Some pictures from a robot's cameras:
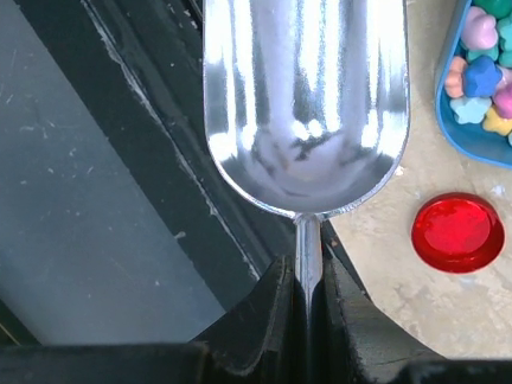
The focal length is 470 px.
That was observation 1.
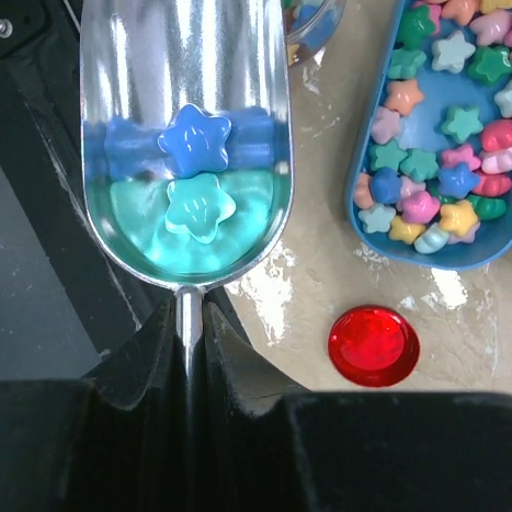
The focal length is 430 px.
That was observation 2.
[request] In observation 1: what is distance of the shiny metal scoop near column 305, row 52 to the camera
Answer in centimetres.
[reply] ~12.5 cm.
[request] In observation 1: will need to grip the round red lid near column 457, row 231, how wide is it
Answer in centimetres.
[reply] ~6.5 cm.
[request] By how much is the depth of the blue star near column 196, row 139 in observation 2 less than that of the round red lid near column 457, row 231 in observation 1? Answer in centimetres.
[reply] 22.9 cm.
